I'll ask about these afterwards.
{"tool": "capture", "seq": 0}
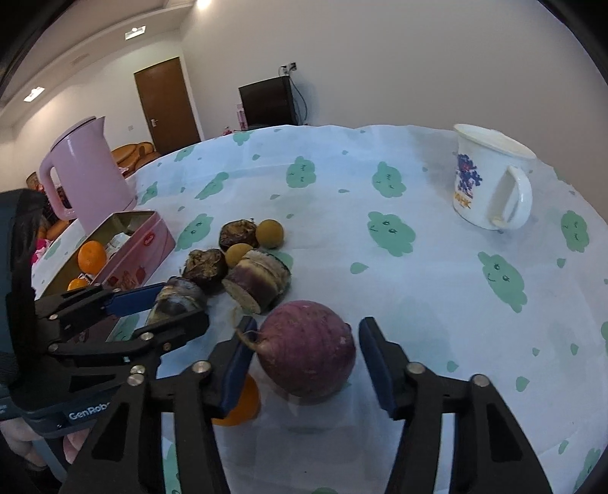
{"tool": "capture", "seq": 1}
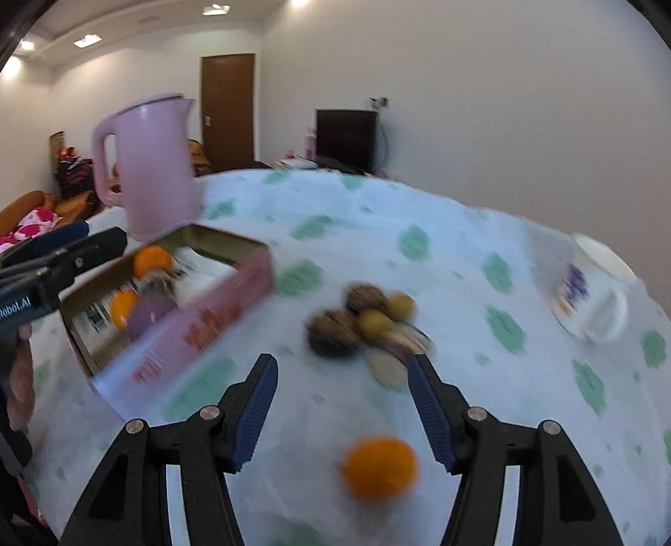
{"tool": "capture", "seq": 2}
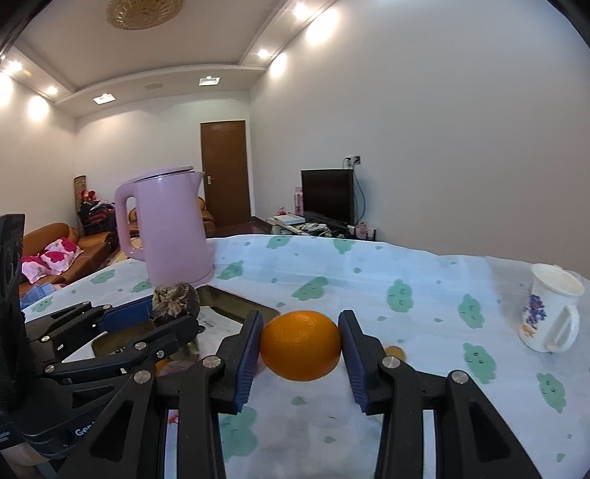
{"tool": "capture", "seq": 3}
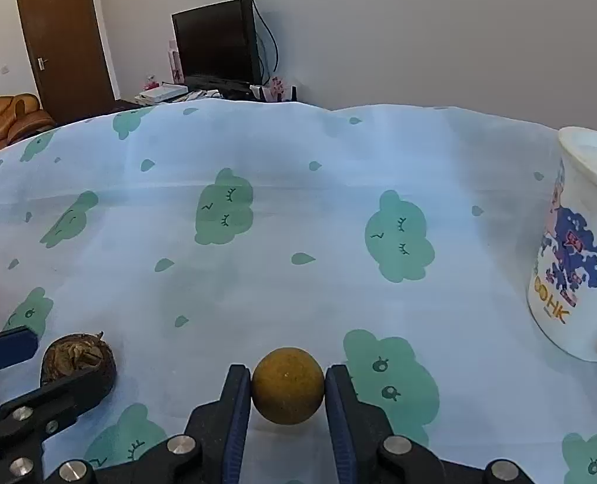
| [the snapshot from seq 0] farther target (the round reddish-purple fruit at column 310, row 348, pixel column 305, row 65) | pixel column 305, row 65 |
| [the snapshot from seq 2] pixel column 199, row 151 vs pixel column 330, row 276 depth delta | 351.2 cm |
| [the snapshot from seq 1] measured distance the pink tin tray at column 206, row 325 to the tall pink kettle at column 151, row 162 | 29.4 cm |
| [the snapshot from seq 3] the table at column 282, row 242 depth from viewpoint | 22.7 cm |
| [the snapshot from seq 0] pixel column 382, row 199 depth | 25.2 cm |
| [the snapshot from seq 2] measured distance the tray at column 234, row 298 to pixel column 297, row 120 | 268.5 cm |
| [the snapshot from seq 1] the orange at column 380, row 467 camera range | 10.4 cm |
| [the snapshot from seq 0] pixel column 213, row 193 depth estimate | 32.5 cm |
